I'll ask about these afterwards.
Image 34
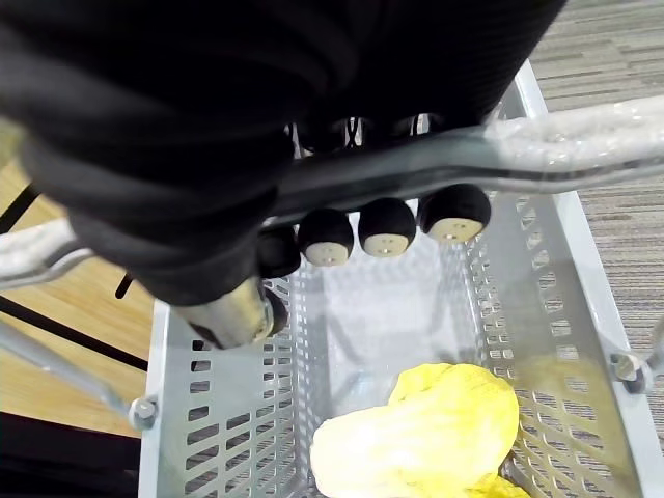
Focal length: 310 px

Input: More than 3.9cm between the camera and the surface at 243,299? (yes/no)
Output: yes
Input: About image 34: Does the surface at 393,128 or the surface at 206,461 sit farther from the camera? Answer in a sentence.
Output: The more distant is the surface at 206,461.
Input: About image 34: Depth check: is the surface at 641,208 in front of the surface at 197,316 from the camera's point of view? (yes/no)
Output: no
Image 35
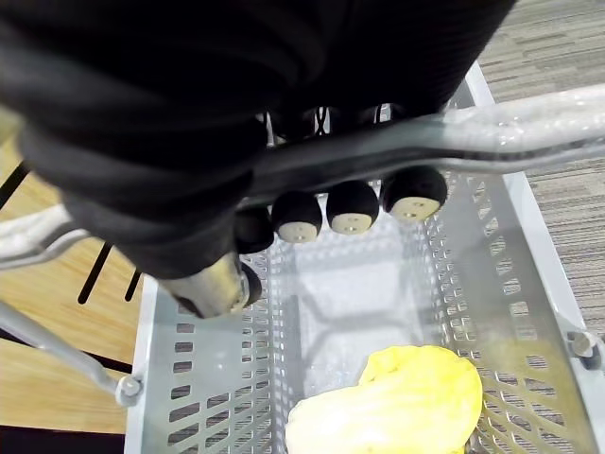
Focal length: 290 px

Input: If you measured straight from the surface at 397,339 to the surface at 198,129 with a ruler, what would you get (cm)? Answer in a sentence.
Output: I get 32.4cm.
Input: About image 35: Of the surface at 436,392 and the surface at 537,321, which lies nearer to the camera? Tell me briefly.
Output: The surface at 537,321, it seems.
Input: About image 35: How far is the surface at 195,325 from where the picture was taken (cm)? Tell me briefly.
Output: About 22.6cm.
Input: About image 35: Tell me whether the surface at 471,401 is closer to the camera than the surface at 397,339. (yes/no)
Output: yes
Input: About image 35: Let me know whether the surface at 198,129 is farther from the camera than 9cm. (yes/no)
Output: no
